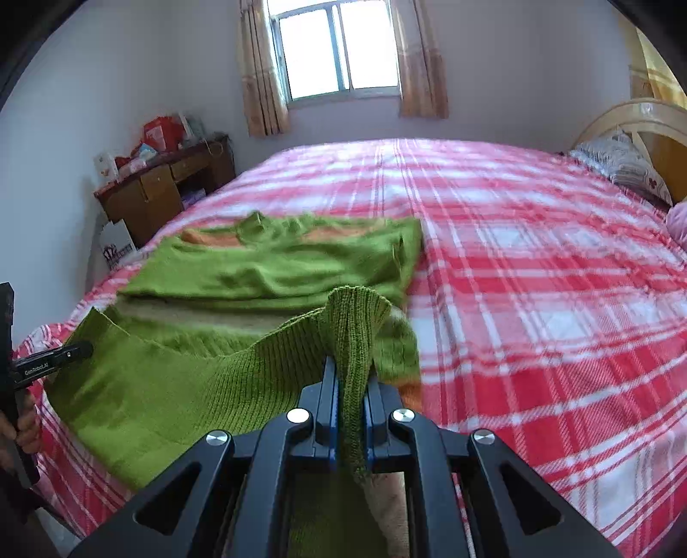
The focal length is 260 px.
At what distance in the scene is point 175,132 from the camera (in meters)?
1.586

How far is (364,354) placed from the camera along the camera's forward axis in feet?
0.330

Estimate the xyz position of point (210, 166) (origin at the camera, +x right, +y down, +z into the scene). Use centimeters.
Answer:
(-112.2, -106.7, 178.2)

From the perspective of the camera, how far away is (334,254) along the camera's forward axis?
0.290 m

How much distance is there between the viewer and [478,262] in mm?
270

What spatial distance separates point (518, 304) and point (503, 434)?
0.133 meters

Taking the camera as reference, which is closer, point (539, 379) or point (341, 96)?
point (539, 379)

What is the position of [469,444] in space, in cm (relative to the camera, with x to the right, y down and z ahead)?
(3.6, 4.3, 6.2)

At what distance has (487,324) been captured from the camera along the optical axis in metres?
0.199

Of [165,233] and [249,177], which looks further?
[249,177]

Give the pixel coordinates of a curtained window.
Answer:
(339, 52)

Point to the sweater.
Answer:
[172, 386]

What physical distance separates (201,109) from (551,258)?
277.2cm

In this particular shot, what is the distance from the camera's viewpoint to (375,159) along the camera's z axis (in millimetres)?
737

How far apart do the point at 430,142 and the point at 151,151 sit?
1901 millimetres

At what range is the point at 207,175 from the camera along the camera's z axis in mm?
1824

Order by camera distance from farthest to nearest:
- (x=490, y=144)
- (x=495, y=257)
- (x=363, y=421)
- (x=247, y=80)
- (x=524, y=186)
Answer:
1. (x=247, y=80)
2. (x=490, y=144)
3. (x=524, y=186)
4. (x=495, y=257)
5. (x=363, y=421)

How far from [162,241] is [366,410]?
459mm

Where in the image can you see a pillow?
(618, 168)

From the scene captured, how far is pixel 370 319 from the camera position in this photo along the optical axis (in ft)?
0.363
